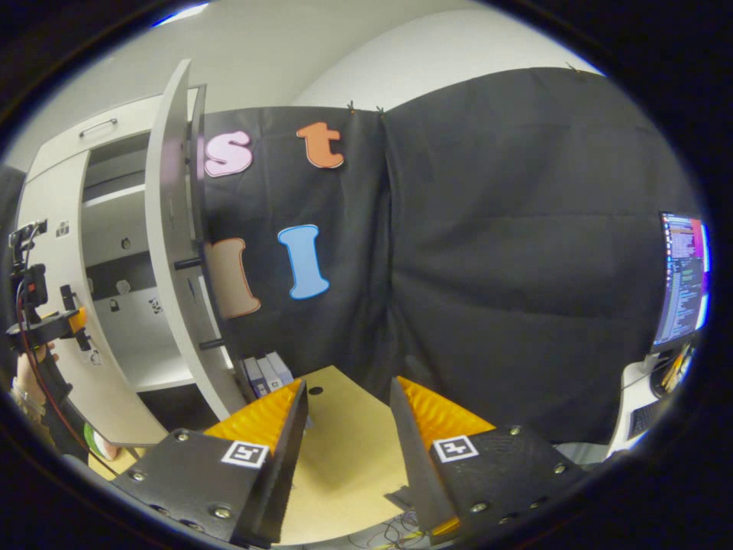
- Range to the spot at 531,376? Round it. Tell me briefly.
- The spot at 531,376 sits 0.57 meters from the camera.
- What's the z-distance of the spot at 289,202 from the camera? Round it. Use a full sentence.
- The spot at 289,202 lies at roughly 0.81 meters from the camera.
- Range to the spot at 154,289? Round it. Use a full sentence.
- The range from the camera to the spot at 154,289 is 0.46 meters.
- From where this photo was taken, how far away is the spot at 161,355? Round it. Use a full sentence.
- The distance from the camera to the spot at 161,355 is 0.43 meters.
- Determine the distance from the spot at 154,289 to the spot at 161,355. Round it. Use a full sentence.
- The distance of the spot at 154,289 from the spot at 161,355 is about 0.20 meters.
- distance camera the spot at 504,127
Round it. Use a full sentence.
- The distance between the camera and the spot at 504,127 comes out to 0.52 meters.
